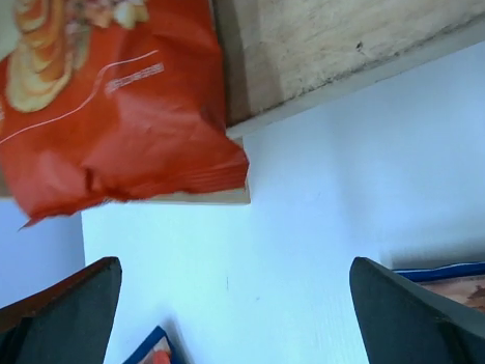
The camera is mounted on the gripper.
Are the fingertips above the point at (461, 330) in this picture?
Yes
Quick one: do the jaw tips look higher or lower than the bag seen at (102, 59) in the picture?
Lower
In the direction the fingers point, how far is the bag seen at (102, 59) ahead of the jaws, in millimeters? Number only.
75
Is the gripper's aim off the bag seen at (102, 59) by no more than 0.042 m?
No
